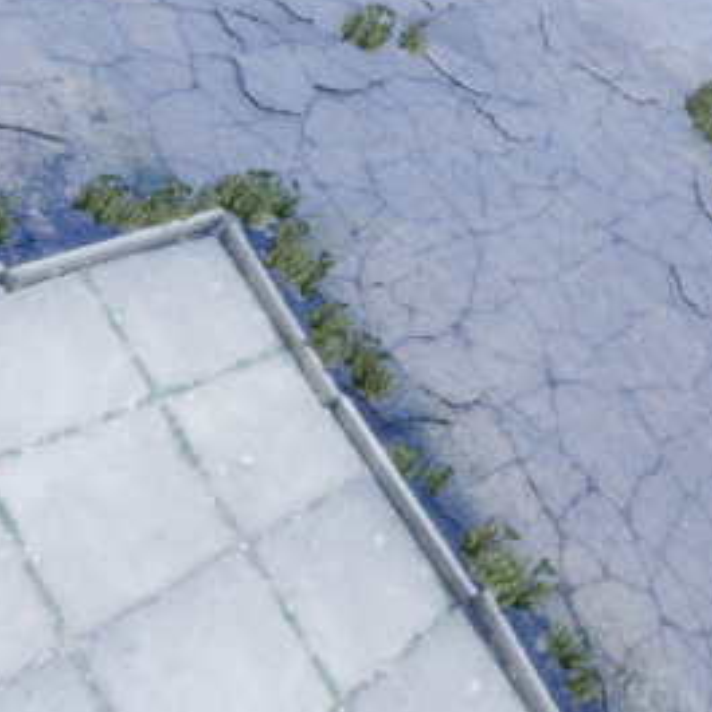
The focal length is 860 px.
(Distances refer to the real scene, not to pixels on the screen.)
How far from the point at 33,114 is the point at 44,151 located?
0.29 meters

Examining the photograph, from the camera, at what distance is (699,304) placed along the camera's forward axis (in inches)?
354

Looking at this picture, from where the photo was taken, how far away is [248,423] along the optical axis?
5632 millimetres

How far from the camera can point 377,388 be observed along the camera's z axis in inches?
238

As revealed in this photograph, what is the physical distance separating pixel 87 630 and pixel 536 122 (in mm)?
7152

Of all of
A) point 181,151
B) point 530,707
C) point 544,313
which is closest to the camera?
point 530,707

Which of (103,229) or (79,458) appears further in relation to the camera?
(103,229)

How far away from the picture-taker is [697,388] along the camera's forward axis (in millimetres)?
8122

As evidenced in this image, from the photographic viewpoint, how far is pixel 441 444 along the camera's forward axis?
6.25m

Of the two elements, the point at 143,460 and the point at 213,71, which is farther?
the point at 213,71

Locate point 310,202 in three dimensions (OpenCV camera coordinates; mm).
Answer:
(-340, -1268, 6985)

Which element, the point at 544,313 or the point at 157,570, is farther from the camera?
the point at 544,313

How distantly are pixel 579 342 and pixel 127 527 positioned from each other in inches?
168

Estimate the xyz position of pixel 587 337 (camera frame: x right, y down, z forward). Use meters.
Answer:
(2.14, -0.19, 7.74)

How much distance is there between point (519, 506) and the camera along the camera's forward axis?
628cm

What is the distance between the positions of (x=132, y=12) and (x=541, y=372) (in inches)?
180

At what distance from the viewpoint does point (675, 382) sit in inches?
315

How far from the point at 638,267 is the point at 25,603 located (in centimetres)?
656

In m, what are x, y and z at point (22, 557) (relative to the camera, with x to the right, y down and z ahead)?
(-1.55, 0.91, 4.67)

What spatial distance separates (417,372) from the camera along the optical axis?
649 cm

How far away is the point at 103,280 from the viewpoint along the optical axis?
5705mm

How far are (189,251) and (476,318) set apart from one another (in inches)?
95.0

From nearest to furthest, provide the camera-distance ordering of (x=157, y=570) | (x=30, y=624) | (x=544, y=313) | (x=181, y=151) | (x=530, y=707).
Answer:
(x=30, y=624), (x=157, y=570), (x=530, y=707), (x=181, y=151), (x=544, y=313)
